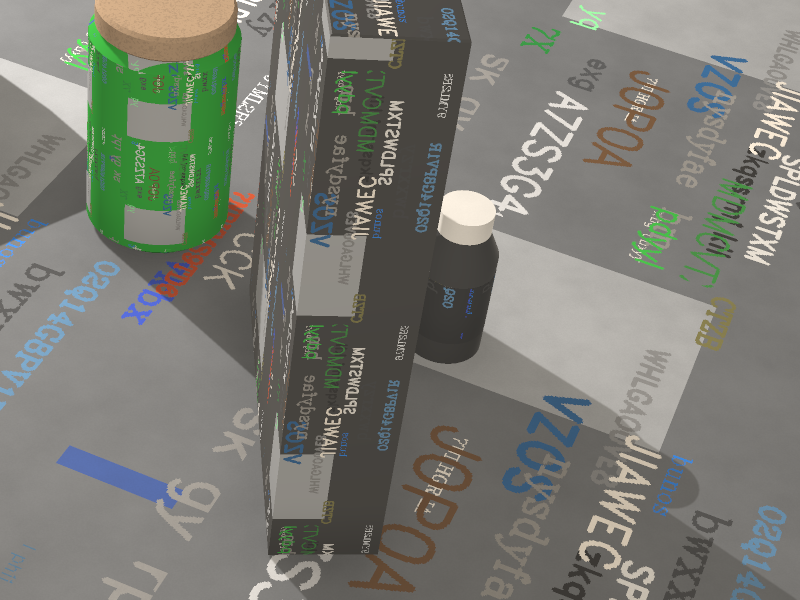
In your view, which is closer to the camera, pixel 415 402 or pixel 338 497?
pixel 338 497

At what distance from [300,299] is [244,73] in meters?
0.441

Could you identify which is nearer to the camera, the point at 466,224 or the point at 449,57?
the point at 449,57

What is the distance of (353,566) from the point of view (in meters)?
0.837

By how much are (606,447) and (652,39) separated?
416mm

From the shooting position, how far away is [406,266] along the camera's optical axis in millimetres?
720

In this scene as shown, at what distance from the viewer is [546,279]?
3.342 ft

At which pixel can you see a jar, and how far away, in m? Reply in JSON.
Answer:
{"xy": [161, 120], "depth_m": 0.922}

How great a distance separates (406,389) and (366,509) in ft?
0.266

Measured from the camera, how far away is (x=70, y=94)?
1095 mm

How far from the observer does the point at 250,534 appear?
33.24 inches

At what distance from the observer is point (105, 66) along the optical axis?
2.995 feet

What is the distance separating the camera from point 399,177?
68.8 cm

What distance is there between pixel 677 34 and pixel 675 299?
296mm

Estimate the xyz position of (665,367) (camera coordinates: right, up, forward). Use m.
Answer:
(0.150, -0.038, 0.974)

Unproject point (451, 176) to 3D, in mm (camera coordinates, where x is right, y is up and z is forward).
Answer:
(32, 77, 1082)

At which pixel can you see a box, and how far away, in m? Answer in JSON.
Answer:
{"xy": [346, 252], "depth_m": 0.712}

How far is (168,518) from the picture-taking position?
845mm

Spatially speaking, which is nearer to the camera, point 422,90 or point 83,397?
point 422,90
